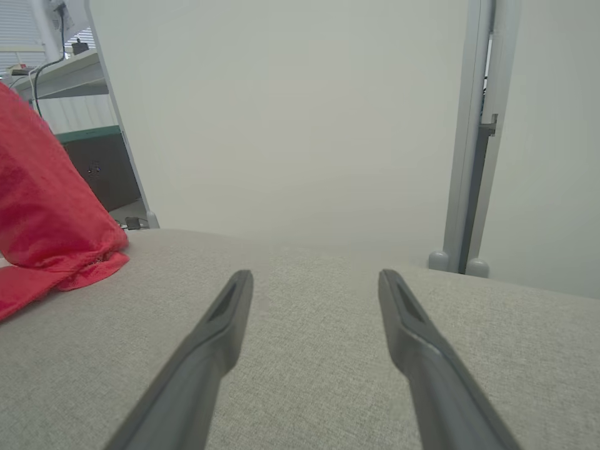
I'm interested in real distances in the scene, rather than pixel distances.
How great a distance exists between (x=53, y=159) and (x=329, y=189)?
0.494 meters

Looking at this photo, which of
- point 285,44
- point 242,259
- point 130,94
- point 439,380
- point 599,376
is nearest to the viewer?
point 439,380

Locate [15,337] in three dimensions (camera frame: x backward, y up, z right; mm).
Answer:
(-276, -104, -264)

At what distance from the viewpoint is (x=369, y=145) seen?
631 mm

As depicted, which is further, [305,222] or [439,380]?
[305,222]

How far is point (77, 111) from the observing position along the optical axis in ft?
7.779

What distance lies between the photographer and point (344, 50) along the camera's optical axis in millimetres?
595

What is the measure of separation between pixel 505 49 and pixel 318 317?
500 mm

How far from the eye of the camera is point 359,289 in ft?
0.987

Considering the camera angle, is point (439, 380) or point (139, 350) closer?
point (439, 380)

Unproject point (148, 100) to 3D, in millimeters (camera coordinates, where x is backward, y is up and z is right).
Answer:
(-906, 349, -428)

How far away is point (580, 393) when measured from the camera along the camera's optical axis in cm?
16.5

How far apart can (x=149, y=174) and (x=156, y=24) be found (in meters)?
0.424

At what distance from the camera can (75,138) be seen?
1.716 m

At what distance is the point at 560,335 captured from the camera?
21.7 centimetres

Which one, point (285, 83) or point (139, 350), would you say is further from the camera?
point (285, 83)

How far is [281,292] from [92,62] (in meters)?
1.260

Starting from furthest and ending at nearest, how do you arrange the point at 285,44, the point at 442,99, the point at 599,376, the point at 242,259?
the point at 285,44
the point at 442,99
the point at 242,259
the point at 599,376

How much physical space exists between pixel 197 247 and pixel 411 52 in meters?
0.480

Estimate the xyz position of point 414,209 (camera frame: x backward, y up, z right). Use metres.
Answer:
(-0.628, 0.032, 0.234)

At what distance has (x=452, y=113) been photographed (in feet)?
1.770

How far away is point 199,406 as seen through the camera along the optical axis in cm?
6.2

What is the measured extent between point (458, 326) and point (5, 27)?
314.6 centimetres
